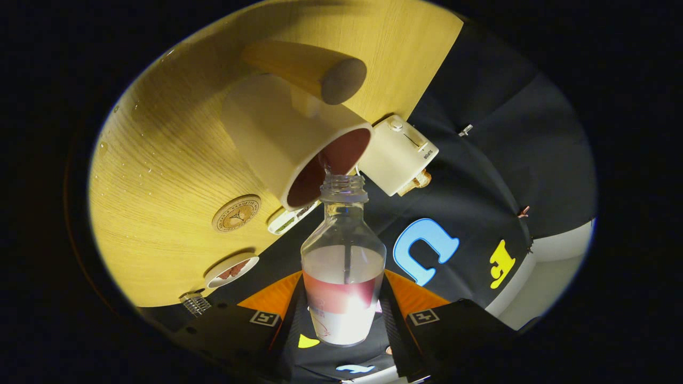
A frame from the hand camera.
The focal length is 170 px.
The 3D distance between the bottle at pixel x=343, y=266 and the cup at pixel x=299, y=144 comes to 0.08 m.
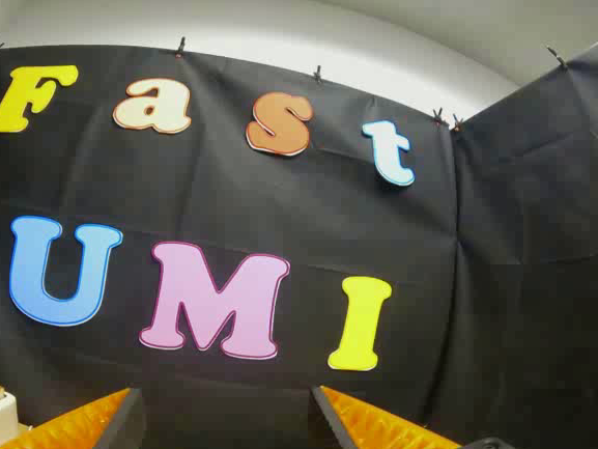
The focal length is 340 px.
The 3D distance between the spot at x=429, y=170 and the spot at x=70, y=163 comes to 1.10 m.
